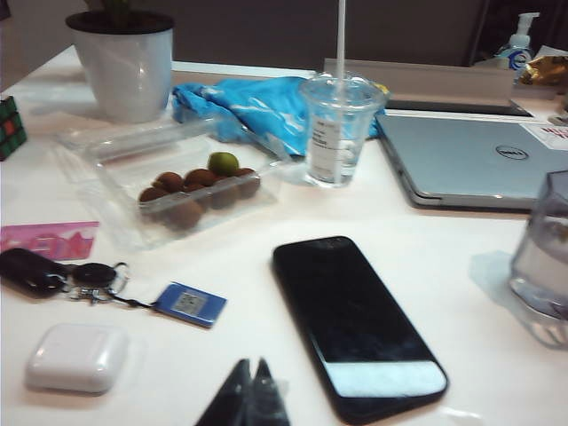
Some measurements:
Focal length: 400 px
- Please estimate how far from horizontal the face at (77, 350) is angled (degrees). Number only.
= 1
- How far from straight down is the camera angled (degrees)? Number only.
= 54
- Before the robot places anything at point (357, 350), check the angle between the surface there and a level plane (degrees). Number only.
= 1
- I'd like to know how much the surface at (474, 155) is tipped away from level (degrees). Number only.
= 0
